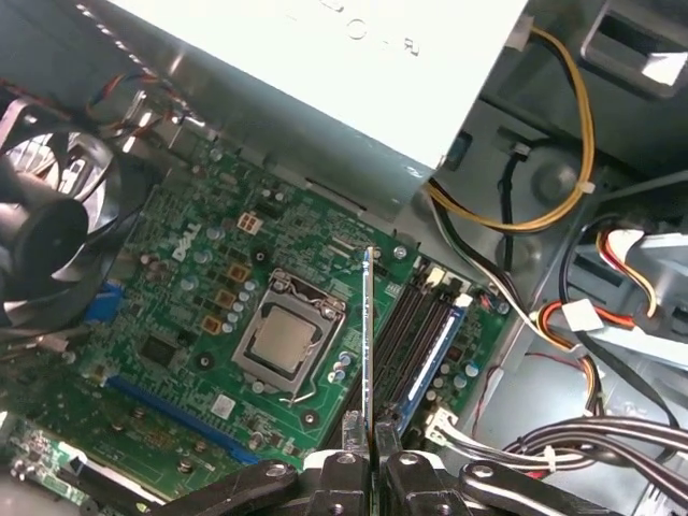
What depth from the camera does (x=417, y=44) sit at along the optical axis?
0.413 feet

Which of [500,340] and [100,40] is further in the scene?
[500,340]

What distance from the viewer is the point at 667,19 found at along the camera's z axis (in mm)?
127

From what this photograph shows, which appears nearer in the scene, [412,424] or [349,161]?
[349,161]

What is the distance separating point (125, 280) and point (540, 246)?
0.268 meters

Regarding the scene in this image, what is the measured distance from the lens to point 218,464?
0.239 m

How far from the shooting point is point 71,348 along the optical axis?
259mm

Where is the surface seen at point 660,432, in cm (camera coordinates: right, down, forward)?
(14.5, 7.7, 19.2)

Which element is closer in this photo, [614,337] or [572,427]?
[614,337]

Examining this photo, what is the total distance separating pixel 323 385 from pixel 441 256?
0.112 m

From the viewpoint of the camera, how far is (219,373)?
270mm

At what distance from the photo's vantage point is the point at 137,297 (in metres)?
0.271

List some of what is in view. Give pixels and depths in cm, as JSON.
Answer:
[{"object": "round fan", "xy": [48, 238], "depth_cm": 16.9}, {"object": "silver chip", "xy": [285, 339], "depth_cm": 26.3}]

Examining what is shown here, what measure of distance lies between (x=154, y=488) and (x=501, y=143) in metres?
0.278

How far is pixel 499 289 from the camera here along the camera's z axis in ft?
0.867

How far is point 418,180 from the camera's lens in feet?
0.478

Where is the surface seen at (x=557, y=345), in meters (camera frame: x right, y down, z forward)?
(0.123, 0.047, 0.243)

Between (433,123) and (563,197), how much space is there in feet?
0.633
